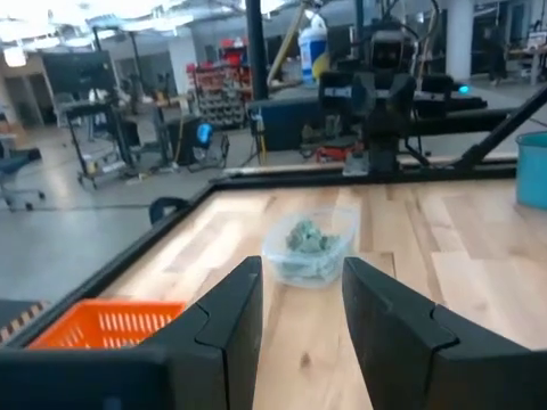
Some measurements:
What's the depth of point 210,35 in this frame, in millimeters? Around 3464 millimeters.
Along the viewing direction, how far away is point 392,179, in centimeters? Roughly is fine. Around 53 centimeters.
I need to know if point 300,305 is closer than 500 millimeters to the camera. Yep.
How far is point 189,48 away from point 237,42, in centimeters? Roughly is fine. Around 56 centimeters.
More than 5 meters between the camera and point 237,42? Nope.
